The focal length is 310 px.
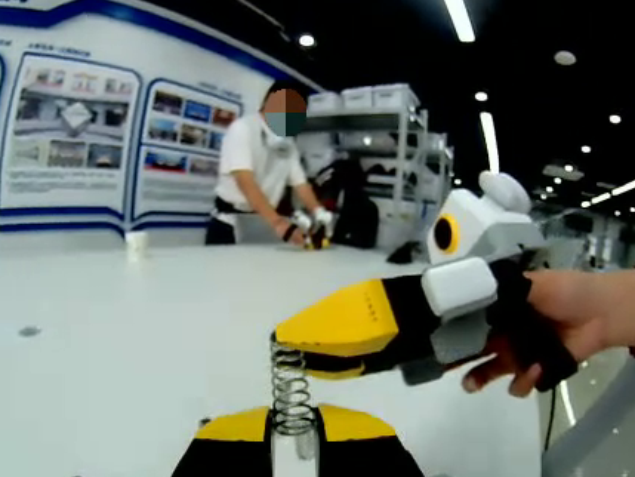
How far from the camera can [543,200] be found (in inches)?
196.30

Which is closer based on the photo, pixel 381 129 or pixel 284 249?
pixel 284 249

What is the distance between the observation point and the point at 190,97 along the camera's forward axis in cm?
222.4

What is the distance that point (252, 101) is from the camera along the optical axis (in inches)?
110.41

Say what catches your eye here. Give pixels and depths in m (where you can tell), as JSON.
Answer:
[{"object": "short grey pin", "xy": [307, 443], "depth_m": 0.224}, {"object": "spring", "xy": [290, 377]}]

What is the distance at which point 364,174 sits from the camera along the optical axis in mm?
2456

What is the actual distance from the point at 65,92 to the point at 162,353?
81.34 inches

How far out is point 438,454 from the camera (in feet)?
0.743

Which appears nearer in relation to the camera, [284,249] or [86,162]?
[284,249]

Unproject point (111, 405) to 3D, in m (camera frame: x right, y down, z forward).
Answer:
(-0.196, 0.160, 0.223)

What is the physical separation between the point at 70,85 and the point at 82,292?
5.991ft

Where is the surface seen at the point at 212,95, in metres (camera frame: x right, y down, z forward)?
(-0.873, -1.251, 2.404)

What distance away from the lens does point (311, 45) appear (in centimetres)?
273.5

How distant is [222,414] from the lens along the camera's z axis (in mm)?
258

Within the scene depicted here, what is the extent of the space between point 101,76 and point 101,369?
218.5cm

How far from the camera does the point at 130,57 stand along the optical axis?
1711 millimetres

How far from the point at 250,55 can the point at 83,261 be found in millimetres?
2684

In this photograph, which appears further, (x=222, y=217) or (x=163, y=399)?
(x=222, y=217)
